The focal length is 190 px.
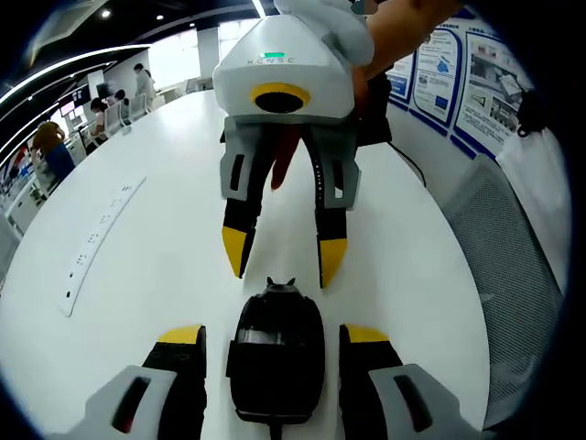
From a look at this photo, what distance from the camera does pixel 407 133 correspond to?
1251 mm

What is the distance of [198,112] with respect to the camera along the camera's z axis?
26.09 inches

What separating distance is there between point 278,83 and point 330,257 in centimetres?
12.2

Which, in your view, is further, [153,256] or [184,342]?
[153,256]

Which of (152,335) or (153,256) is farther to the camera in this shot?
(153,256)

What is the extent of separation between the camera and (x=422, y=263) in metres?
0.20

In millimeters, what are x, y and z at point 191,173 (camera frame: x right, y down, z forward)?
(-159, -107, 314)

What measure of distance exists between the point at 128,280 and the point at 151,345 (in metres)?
0.09

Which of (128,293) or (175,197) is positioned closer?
(128,293)

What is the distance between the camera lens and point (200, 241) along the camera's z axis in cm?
21.5

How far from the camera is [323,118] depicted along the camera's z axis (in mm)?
107

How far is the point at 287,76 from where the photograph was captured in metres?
0.06

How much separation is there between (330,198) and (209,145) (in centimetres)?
37.7

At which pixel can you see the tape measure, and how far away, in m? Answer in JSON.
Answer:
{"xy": [274, 352], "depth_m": 0.071}

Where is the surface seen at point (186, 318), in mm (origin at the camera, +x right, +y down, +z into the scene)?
(-88, 81, 155)

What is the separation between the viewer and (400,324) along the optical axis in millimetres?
151

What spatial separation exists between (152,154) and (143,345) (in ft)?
1.48

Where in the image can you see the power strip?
[96, 235]

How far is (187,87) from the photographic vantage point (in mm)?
3372
